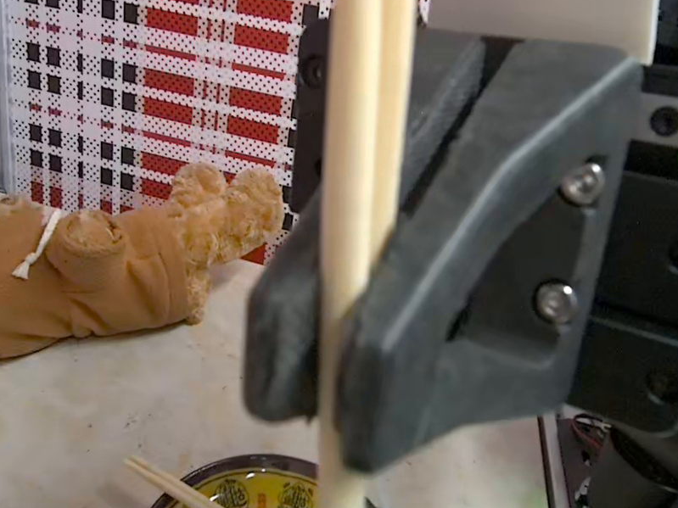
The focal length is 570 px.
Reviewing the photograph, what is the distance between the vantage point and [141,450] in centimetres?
39.8

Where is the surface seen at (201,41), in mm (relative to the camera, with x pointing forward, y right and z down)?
(679, -166, -242)

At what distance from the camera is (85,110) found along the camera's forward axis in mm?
745

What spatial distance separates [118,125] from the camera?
0.743 m

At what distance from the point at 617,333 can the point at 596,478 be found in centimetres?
31.0

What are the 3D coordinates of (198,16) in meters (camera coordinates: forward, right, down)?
(0.670, -0.168, -0.267)

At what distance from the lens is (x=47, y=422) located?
0.404 m

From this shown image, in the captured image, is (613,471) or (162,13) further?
(162,13)

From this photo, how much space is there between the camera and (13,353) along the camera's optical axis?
1.453 feet

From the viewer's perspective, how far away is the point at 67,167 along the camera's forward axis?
77.9 cm

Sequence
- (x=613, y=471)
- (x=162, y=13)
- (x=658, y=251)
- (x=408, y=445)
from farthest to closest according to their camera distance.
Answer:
(x=162, y=13) > (x=613, y=471) > (x=658, y=251) > (x=408, y=445)

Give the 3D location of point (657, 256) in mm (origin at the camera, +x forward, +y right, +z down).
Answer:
(114, 63, 0)

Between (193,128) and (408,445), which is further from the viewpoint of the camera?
(193,128)

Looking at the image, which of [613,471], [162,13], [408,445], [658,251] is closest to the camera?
[408,445]

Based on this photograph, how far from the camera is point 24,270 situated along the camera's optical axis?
0.420 metres

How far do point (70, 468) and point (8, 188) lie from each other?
55.6 cm

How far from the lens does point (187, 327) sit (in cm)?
53.4

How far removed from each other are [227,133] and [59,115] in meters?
0.240

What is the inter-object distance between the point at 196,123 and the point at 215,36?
105 millimetres

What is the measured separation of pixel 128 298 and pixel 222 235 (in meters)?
0.100

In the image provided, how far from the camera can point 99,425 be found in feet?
1.348
